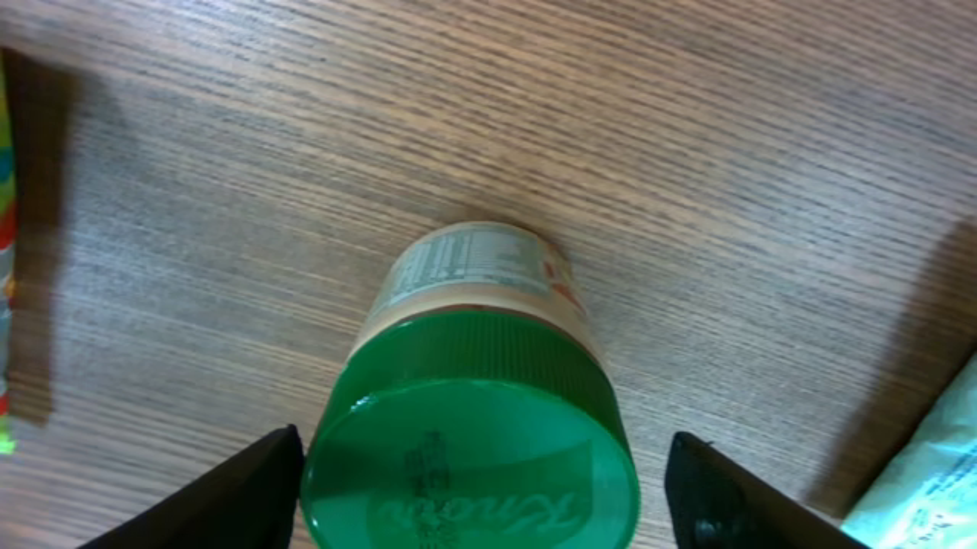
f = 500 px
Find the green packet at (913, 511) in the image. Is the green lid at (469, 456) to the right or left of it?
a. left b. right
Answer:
a
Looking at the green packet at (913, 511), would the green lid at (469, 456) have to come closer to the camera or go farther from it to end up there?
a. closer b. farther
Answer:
b
